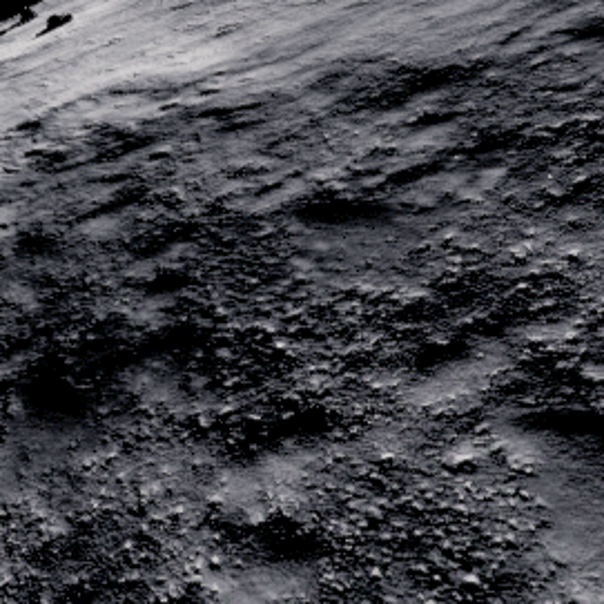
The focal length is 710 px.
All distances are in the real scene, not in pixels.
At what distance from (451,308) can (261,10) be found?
43.3ft

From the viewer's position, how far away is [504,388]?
20.5 feet

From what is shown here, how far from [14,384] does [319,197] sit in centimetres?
463

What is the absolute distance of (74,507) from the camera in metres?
7.27

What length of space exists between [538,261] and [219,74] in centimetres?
974

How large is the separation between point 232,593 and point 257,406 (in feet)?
5.66

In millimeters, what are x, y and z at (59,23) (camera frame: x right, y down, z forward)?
(-13365, -15377, 36072)

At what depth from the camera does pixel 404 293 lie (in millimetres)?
7512

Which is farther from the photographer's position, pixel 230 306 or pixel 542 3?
pixel 542 3

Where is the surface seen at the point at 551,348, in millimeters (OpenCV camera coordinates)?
(1845, 271, 6336)

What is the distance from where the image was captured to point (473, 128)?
9.13 meters

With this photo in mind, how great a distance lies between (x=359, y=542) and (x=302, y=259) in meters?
3.52

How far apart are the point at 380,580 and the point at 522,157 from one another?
4.76 meters

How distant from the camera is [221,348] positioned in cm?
807

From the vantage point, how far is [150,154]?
12870mm

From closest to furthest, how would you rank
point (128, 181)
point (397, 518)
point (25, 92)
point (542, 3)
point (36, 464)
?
point (397, 518)
point (36, 464)
point (542, 3)
point (128, 181)
point (25, 92)

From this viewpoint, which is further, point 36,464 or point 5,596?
point 36,464

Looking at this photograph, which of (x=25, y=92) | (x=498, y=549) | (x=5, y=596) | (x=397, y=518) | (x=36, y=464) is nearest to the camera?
(x=498, y=549)

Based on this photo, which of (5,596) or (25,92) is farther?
(25,92)

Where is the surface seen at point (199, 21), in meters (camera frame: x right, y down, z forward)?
(-2.92, -8.23, 19.81)

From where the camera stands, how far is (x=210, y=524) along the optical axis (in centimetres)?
646

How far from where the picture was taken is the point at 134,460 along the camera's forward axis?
7383 mm

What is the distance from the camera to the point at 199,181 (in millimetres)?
11133
